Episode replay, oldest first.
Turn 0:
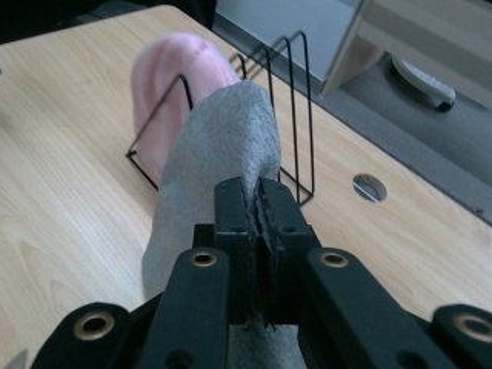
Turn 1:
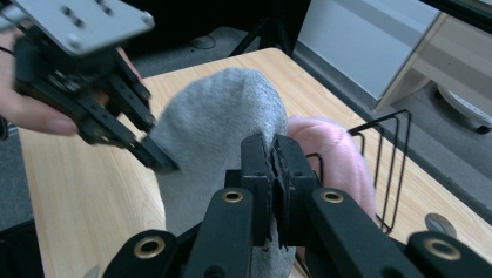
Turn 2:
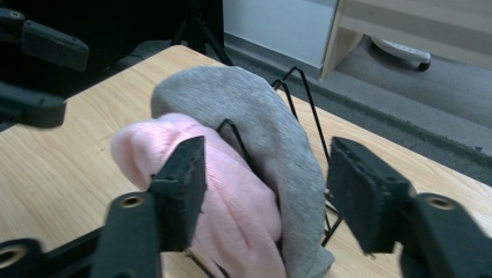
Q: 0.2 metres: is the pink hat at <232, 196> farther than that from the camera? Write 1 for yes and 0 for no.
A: 0
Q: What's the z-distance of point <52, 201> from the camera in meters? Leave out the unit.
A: 0.334
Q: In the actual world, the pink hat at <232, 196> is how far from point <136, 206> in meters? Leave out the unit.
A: 0.079
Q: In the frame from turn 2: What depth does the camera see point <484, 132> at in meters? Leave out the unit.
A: 1.196
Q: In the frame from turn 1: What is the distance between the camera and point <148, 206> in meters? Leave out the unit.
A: 0.370
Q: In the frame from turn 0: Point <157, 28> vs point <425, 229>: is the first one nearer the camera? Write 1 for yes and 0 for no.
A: 0
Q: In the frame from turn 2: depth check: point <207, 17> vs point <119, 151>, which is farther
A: point <207, 17>
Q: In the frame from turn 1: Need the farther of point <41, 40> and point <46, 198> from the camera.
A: point <46, 198>
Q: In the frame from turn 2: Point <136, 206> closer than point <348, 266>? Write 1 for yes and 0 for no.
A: 1
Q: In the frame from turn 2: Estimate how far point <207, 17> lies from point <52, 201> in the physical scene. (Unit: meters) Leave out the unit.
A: 1.341
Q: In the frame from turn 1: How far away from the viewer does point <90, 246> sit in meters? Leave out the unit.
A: 0.324
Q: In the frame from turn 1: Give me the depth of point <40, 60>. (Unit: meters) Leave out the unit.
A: 0.167
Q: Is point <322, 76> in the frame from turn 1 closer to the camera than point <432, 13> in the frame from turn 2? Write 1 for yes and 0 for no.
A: 0
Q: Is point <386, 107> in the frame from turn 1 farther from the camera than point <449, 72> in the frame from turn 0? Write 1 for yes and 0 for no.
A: 1
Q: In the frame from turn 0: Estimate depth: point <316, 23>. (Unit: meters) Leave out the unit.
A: 1.482
